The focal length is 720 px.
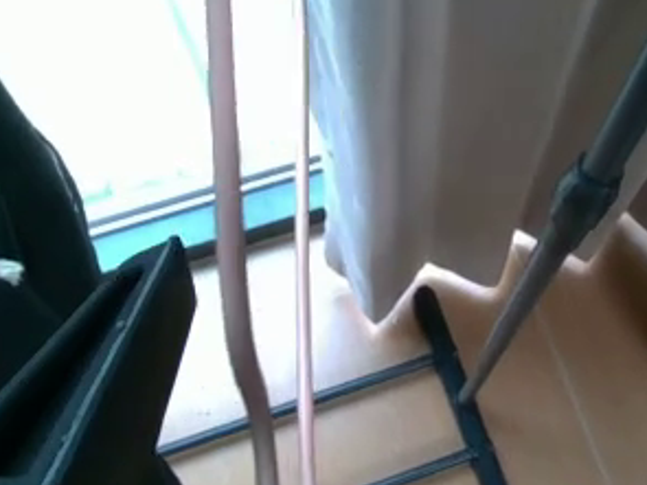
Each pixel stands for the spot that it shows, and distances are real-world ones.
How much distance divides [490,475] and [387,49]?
2.428 feet

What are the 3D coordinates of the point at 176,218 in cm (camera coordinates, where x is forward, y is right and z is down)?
(125.1, -24.3, -3.9)

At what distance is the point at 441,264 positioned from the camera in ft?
3.51

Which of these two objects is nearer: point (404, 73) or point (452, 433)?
point (404, 73)

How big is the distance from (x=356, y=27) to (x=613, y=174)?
0.750 ft

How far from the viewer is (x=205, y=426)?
3.806 feet

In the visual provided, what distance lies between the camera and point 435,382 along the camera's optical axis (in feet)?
3.78

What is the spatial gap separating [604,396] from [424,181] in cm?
55.4

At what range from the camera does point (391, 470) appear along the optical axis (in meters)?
1.10

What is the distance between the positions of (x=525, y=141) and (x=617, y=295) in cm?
59.4

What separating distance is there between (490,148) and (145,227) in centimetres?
68.6

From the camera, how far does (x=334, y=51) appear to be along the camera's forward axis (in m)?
0.54

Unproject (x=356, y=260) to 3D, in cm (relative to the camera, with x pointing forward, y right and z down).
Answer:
(89.7, 4.2, 2.2)

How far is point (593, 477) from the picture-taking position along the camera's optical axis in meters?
1.07

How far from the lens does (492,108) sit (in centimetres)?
69.2

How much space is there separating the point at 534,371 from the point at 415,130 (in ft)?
1.97

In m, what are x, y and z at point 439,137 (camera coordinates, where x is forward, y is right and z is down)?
(0.767, 0.125, -0.112)

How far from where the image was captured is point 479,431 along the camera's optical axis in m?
1.08

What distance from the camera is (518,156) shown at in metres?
0.74
